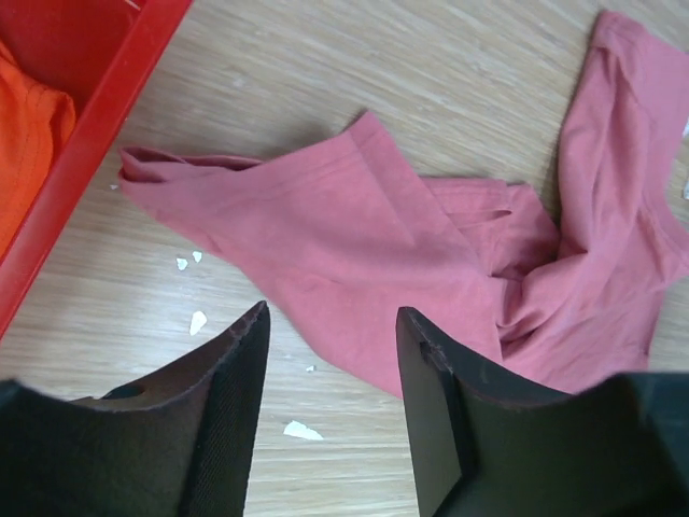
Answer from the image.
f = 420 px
Q1. distance camera point (376,182)
Options: 46 centimetres | 71 centimetres | 20 centimetres | 30 centimetres
A1. 30 centimetres

Q2. How far would I have to move to get from point (183,184) to point (648,281) in a straight line?
Options: 89 centimetres | 49 centimetres
A2. 49 centimetres

Q3. Point (443,97) is less than 22 centimetres from camera, true?
Options: Yes | No
A3. No

Q4. Say whether point (297,107) is located less than 70 centimetres from the camera that shot this.
Options: Yes | No
A4. Yes

Q5. Work out how much farther point (596,129) lies from the camera than point (6,225) does.
Options: 23 centimetres | 16 centimetres
A5. 16 centimetres

Q6. What's the z-distance of point (183,184) from the camera?
Options: 23 centimetres | 40 centimetres
A6. 23 centimetres

Q7. What's the depth of point (648,281) in this frame?
Options: 87 centimetres | 13 centimetres | 46 centimetres | 25 centimetres
A7. 46 centimetres

